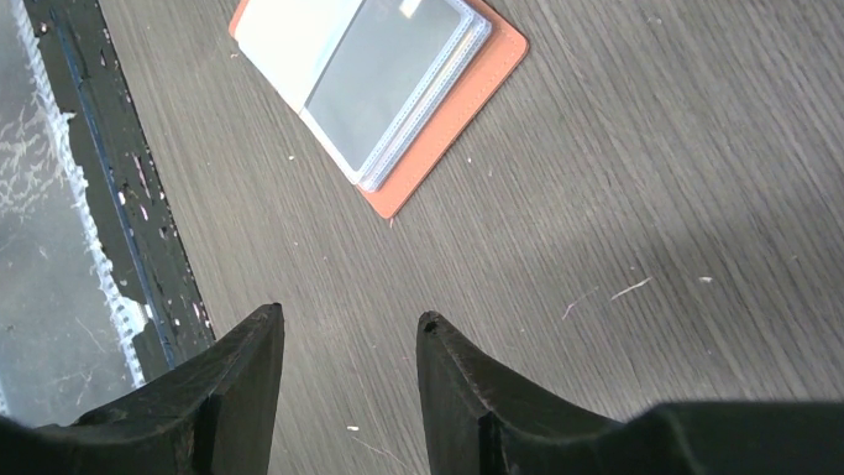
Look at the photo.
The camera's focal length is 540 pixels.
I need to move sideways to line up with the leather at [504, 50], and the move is 6.4 cm to the right.
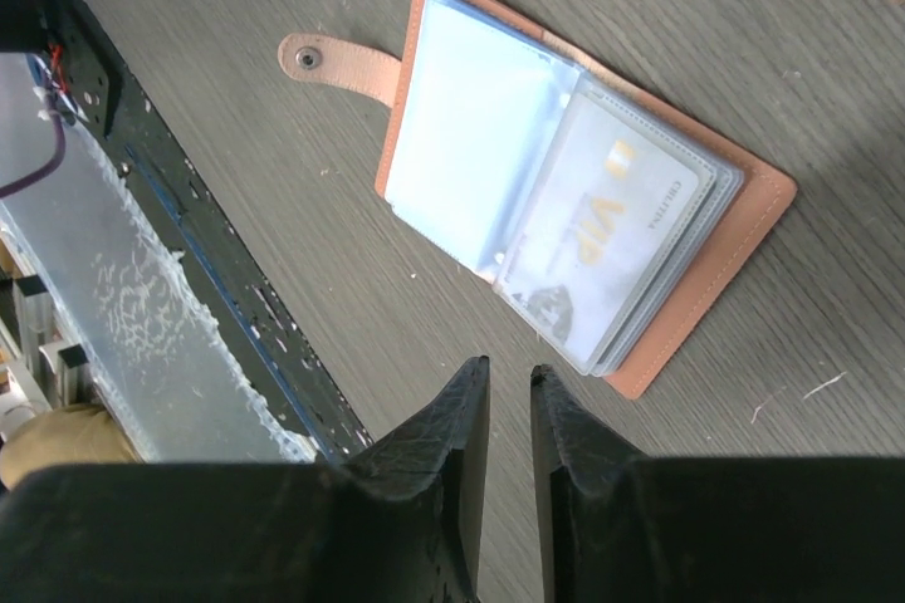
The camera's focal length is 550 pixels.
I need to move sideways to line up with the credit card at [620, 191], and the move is 3.7 cm to the right.
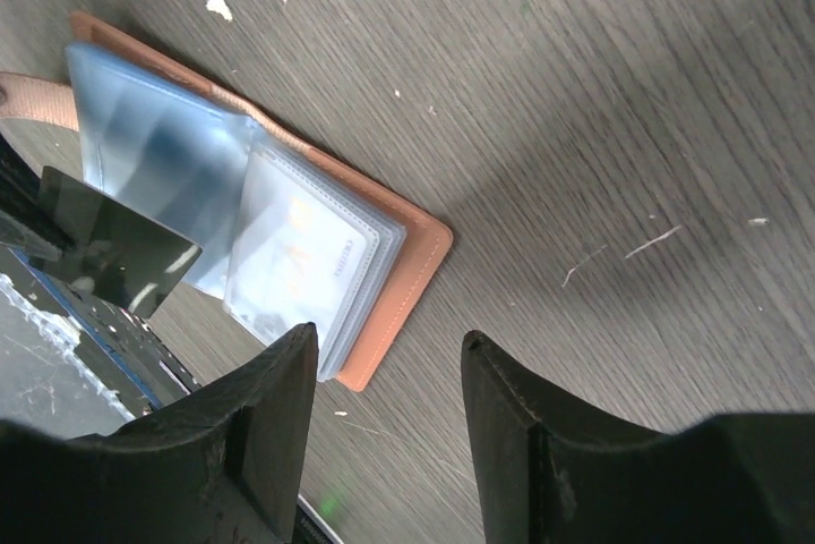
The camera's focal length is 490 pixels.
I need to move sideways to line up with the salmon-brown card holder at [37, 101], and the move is 15.4 cm to the left.
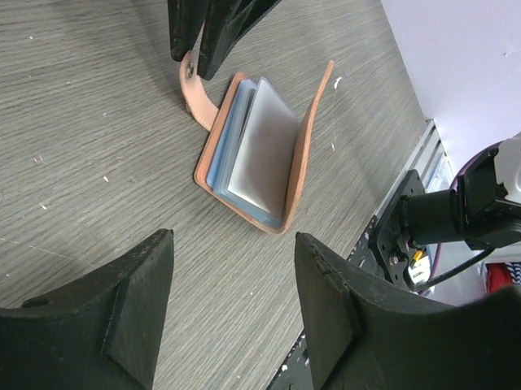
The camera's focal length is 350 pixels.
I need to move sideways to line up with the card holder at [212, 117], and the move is 1.7 cm to the left.
